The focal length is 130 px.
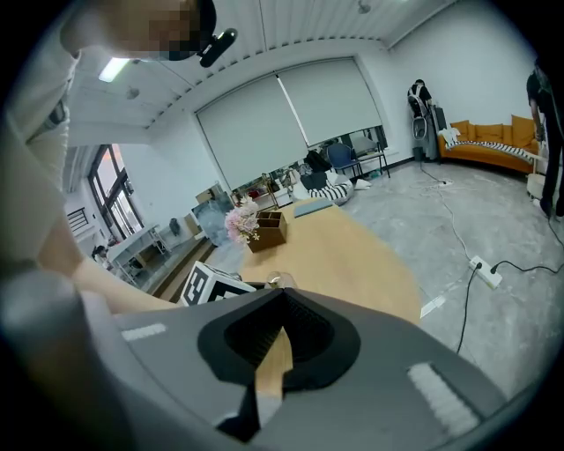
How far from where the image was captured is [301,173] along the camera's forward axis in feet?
7.463

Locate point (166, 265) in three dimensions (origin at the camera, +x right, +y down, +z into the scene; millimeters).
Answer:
(-1942, 706, 1731)

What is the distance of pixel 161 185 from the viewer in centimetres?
224.3

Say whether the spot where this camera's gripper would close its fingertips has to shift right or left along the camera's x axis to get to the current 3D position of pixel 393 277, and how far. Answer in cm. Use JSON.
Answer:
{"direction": "right", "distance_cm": 23.1}

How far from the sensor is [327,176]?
2.108 meters

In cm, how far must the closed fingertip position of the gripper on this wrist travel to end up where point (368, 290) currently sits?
22.3

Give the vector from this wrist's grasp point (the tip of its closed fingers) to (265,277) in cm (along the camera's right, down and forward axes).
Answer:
(-4.5, 10.9, 27.5)

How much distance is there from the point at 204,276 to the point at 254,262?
0.336 m

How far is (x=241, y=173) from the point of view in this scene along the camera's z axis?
2.396 metres

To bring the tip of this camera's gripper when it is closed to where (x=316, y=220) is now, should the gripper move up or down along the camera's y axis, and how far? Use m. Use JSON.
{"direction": "up", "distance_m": 0.064}

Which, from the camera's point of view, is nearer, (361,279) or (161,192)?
(361,279)

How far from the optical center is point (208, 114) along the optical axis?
6.321 feet

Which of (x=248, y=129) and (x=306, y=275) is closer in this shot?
(x=306, y=275)

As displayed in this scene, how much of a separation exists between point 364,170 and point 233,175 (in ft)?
8.267

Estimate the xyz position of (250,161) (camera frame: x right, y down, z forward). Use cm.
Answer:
(-60.5, -115.2, 231.8)

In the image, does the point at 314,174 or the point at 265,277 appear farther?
the point at 314,174

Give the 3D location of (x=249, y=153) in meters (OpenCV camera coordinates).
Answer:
(-0.616, -1.288, 2.260)

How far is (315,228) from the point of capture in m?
0.516

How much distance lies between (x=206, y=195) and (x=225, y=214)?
0.695m

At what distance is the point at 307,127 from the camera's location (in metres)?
2.077

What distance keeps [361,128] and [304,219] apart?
269.4cm

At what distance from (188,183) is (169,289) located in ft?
6.426

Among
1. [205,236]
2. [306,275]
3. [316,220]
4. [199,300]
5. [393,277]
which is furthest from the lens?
[205,236]

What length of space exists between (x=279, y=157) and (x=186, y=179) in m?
1.890

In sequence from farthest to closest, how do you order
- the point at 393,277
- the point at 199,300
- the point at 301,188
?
the point at 301,188
the point at 393,277
the point at 199,300

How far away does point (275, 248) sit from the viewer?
0.502 m

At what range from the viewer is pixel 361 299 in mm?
211
